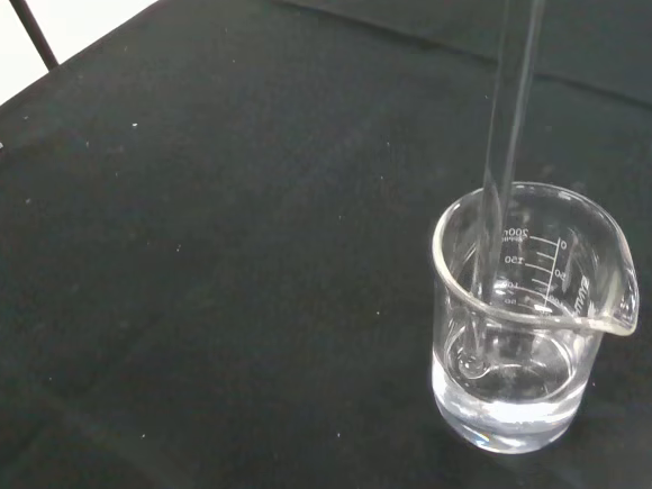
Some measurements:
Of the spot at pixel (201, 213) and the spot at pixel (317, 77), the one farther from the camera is the spot at pixel (317, 77).
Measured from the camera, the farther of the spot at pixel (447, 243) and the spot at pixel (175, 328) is the spot at pixel (175, 328).
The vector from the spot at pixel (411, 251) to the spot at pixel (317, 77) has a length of 0.180m.
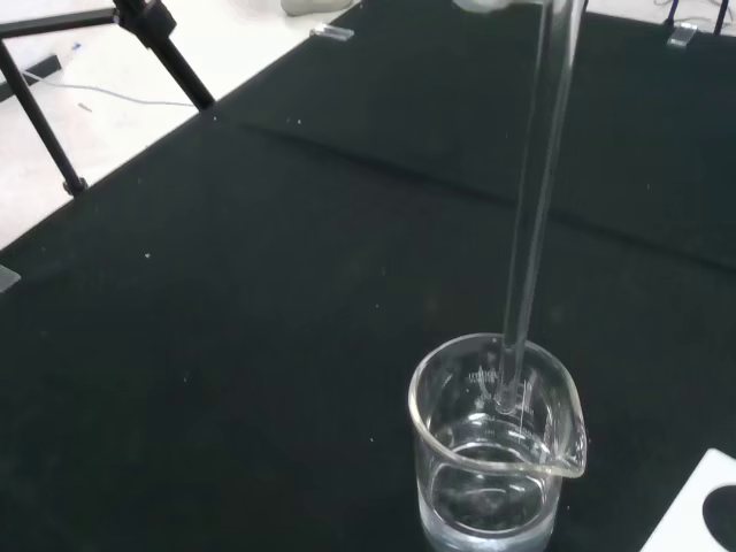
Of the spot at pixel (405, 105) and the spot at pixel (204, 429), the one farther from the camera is the spot at pixel (405, 105).
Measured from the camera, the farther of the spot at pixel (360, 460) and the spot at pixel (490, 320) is the spot at pixel (490, 320).
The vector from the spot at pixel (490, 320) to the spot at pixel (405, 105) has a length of 0.273m.
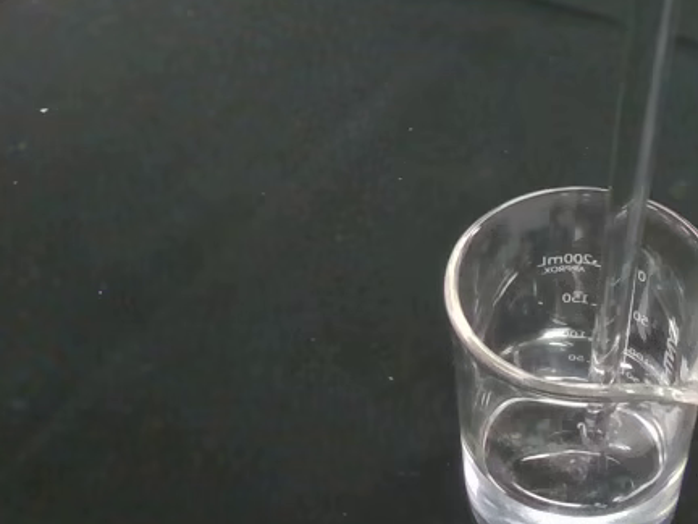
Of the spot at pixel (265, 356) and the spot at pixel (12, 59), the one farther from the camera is the spot at pixel (12, 59).
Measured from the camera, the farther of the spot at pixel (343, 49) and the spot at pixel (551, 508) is the spot at pixel (343, 49).
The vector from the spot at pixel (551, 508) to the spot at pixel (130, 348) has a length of 0.176m.
